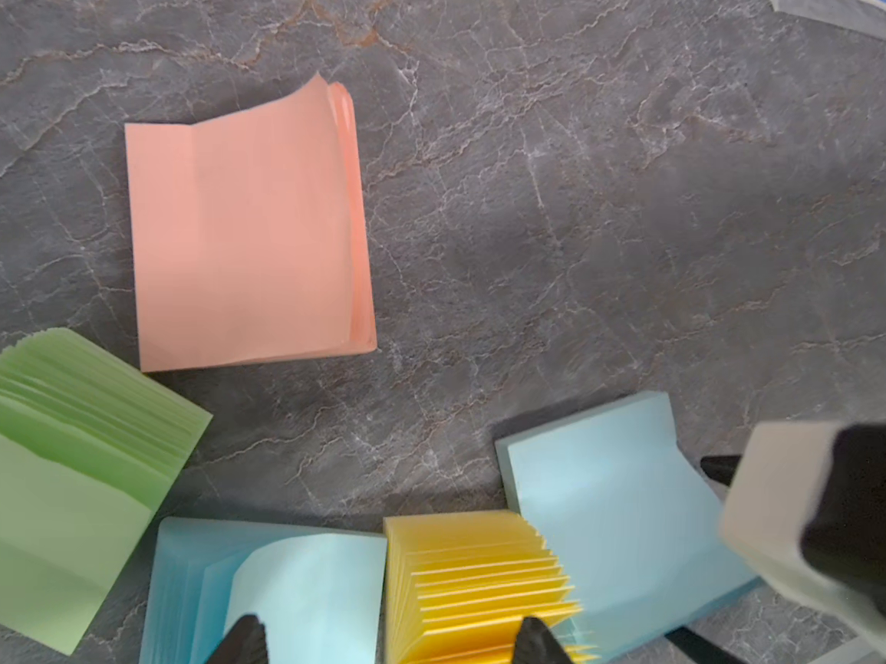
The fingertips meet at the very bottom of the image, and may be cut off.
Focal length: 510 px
Relative to the gripper, the blue page at pixel <607, 488> is on the right.
The approach-axis offset between the TCP and the blue page at pixel <607, 488> is 4.0 inches.
